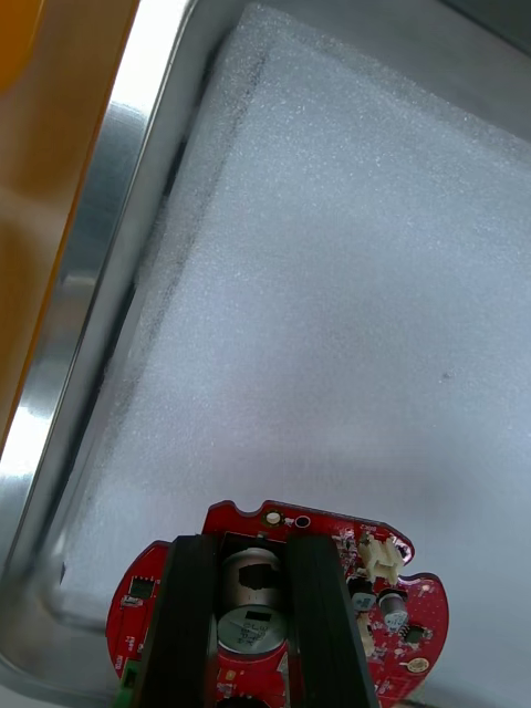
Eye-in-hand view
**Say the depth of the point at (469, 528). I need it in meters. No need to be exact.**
0.17

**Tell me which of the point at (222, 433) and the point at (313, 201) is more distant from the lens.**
point at (222, 433)

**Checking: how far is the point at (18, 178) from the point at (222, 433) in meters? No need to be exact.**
0.10

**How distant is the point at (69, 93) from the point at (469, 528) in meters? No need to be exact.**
0.21

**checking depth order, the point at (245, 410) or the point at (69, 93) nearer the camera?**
point at (69, 93)

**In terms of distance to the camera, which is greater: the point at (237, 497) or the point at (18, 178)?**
point at (237, 497)

